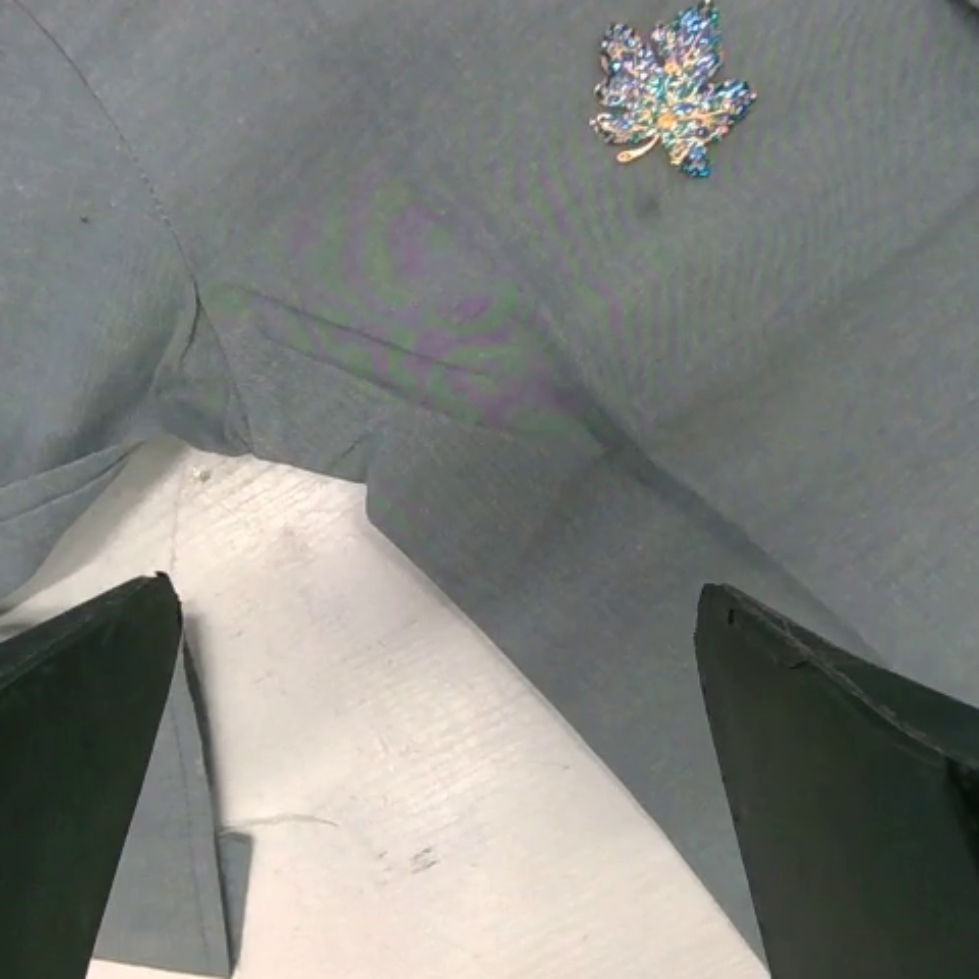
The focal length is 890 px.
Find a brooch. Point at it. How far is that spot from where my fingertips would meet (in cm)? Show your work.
Where the fingertips would meet: pixel (433, 601), depth ~ 14.9 cm
Brooch: pixel (672, 92), depth ~ 22.3 cm
Forward = object depth - fingertip depth = 22.3 - 14.9 = 7.4 cm
Right of the fingertips ~ 5.8 cm
Down from the fingertips ~ -12.0 cm
Distance = sqrt(forward**2 + right**2 + down**2) = sqrt(7.4**2 + 5.8**2 + (-12.0)**2) = 15.2 cm
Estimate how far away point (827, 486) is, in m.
0.235
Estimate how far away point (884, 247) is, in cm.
21.9
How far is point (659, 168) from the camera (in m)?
0.228
